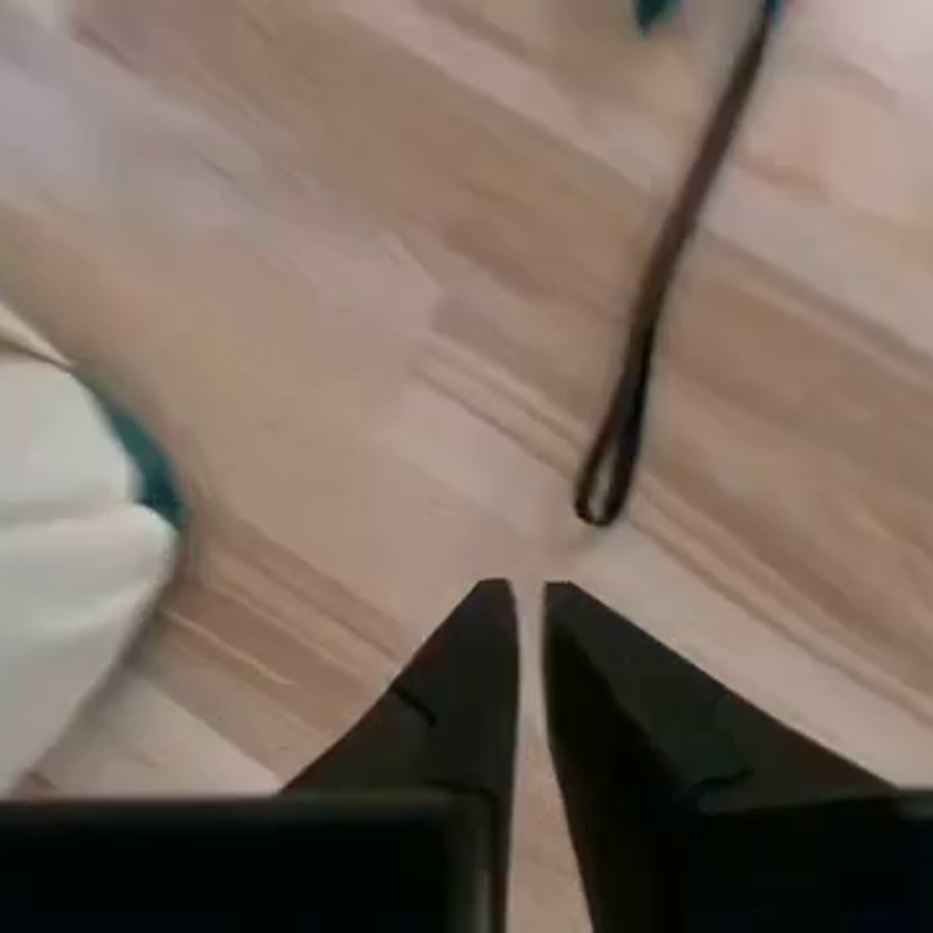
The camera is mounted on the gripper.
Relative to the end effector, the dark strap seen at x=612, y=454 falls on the right.
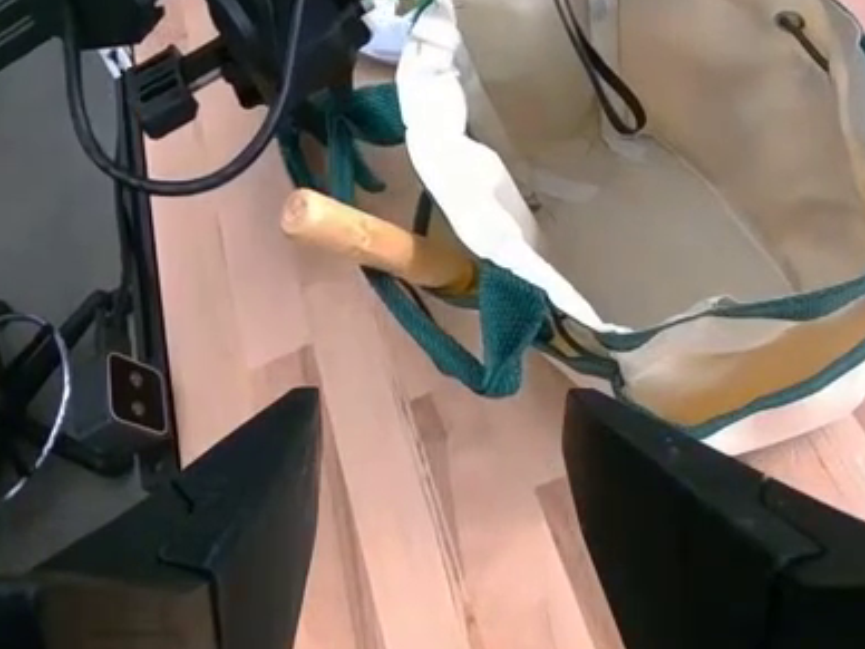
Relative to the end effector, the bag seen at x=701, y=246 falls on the right.
